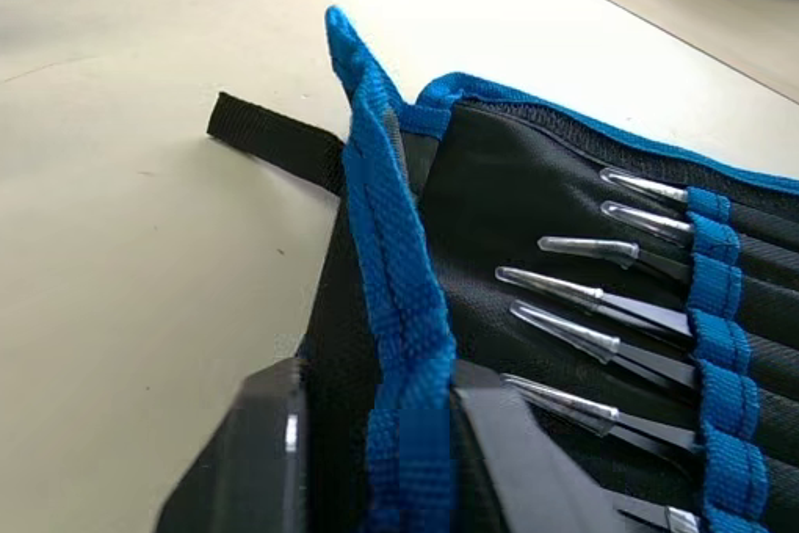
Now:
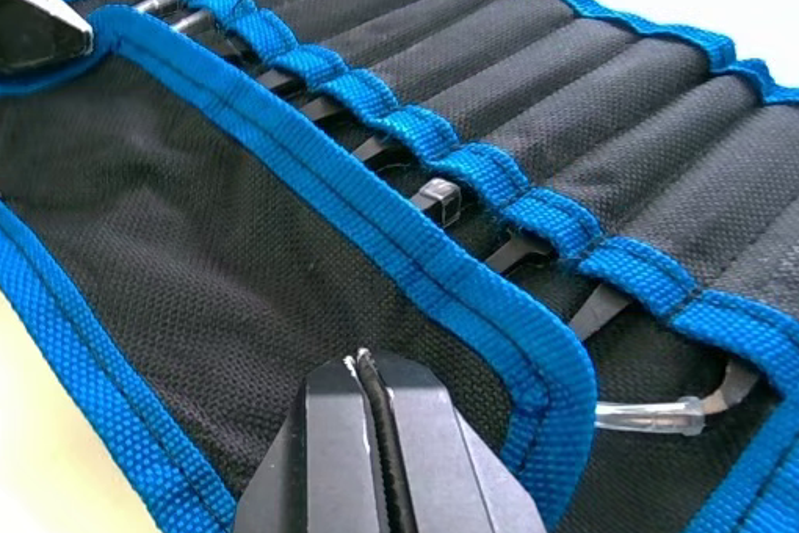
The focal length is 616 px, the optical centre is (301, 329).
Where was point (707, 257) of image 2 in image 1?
out of view
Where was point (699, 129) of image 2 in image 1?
out of view
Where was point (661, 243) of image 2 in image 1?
out of view
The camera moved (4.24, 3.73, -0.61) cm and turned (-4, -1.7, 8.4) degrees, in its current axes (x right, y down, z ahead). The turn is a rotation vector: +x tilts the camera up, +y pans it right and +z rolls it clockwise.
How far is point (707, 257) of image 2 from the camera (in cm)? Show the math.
Match in image 1: out of view, so can't triangulate
Depth ~ 10.6 cm
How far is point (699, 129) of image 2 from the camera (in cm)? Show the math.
Match in image 1: out of view, so can't triangulate
Depth ~ 12.9 cm
